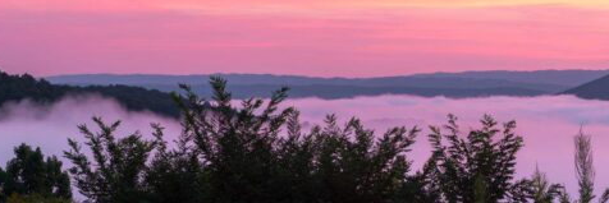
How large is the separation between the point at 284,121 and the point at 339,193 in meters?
0.98

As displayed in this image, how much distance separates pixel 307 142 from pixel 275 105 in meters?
0.43

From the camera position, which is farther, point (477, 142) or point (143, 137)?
point (143, 137)

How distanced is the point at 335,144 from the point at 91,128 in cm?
228

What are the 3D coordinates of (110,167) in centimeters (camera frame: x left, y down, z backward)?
(172, 59, -924)

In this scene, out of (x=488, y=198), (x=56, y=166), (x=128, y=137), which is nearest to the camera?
(x=488, y=198)

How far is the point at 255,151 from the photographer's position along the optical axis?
8.87 meters

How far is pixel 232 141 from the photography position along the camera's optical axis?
888cm

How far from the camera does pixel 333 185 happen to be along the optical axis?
27.5 feet

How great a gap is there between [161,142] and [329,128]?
153cm

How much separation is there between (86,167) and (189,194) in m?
1.24

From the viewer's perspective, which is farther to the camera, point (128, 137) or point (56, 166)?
point (56, 166)

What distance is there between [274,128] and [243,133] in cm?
27

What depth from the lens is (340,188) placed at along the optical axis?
27.5 feet

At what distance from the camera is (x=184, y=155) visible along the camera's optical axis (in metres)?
9.15

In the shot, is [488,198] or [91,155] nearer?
[488,198]

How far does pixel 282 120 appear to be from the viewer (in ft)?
29.6

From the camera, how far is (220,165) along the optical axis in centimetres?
887

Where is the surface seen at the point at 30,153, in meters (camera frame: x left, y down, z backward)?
(9.98, 1.91, -37.82)

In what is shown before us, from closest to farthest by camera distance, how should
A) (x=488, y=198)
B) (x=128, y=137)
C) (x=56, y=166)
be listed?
(x=488, y=198)
(x=128, y=137)
(x=56, y=166)

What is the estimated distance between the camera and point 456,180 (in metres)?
8.05

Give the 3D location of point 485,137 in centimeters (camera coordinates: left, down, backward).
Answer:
(-142, 28, -814)

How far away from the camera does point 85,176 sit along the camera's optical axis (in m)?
9.31
